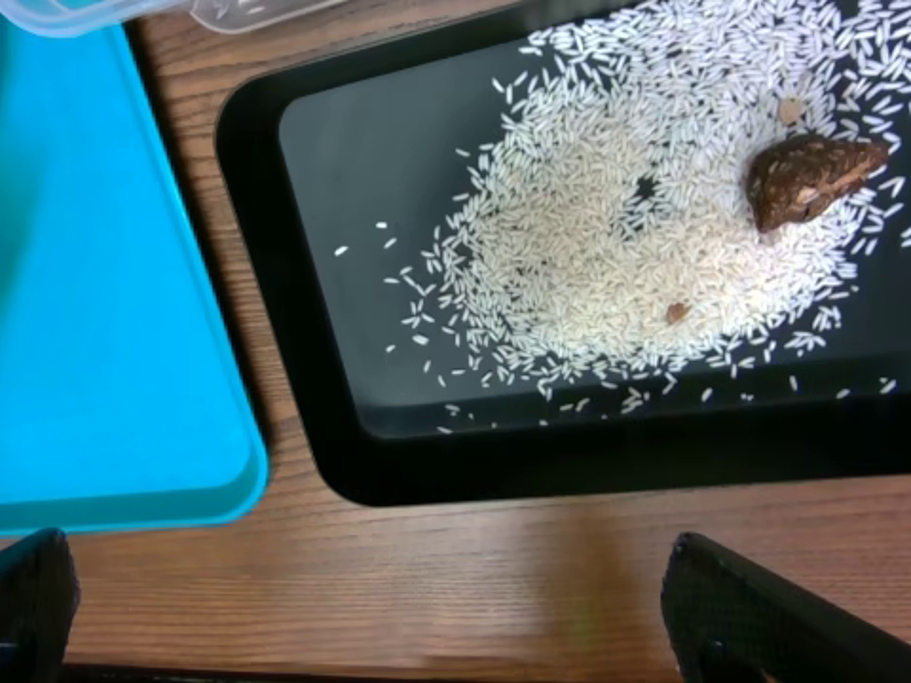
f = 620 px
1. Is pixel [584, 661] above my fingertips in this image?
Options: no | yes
no
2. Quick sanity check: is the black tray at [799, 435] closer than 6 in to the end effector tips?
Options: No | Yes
No
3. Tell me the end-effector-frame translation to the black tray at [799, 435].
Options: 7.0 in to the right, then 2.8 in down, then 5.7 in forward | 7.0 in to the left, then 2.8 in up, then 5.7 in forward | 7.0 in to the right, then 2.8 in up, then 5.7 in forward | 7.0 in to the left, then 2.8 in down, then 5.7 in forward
7.0 in to the right, then 2.8 in down, then 5.7 in forward
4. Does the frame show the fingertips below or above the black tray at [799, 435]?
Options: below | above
below
